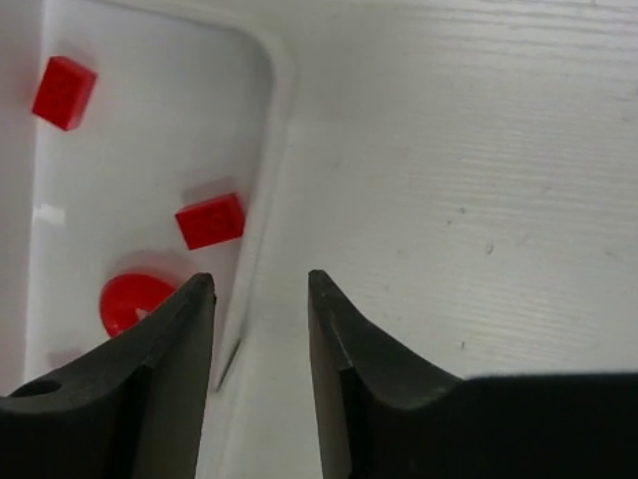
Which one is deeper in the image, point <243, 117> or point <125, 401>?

point <243, 117>

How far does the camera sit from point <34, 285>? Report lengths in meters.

approx. 0.240 m

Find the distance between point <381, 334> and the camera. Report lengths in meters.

approx. 0.100 m

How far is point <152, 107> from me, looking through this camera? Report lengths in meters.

approx. 0.204 m

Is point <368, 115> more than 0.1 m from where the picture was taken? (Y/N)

Y

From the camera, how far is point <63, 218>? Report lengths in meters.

approx. 0.226 m

